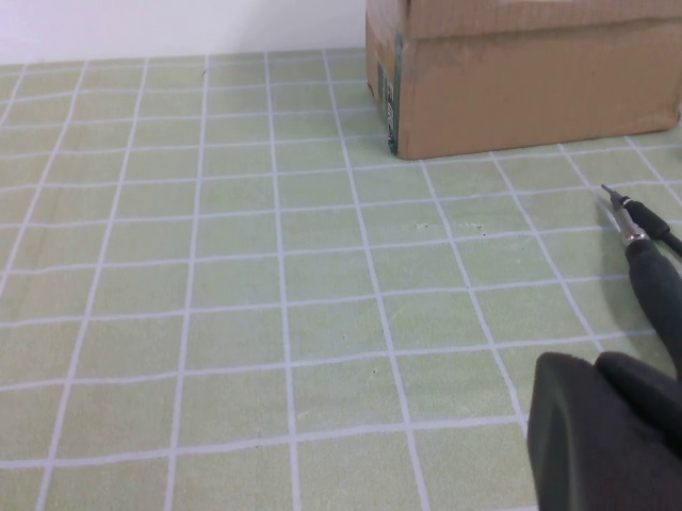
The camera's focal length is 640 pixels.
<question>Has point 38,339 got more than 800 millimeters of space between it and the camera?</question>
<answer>No.</answer>
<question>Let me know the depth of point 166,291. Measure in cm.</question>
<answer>Approximately 34.1 centimeters.</answer>
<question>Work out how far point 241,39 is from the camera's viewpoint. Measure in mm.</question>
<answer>Approximately 552 millimeters.</answer>
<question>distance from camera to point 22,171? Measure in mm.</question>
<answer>Approximately 430 millimeters.</answer>
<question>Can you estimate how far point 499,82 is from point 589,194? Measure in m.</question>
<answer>Approximately 0.088 meters.</answer>
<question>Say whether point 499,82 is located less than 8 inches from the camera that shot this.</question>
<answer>No.</answer>
